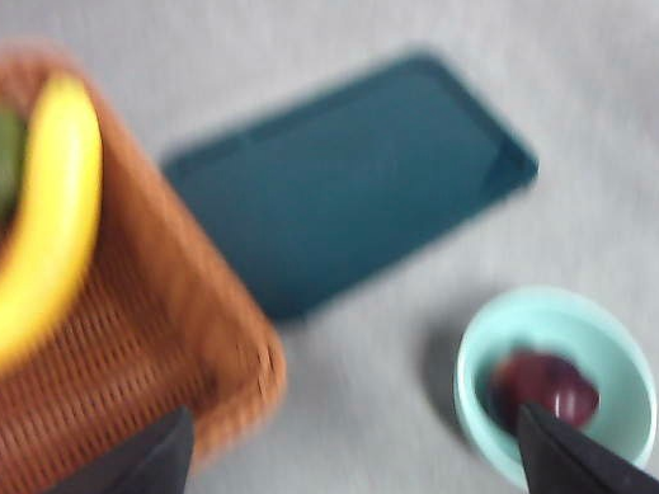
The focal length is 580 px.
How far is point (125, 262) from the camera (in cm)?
37.4
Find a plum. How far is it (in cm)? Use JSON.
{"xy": [541, 377], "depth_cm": 33.3}
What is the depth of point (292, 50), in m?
0.491
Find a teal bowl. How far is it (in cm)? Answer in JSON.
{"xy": [555, 320], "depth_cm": 37.5}
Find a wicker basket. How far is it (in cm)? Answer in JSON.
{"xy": [163, 332], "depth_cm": 35.9}
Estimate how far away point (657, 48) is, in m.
0.574
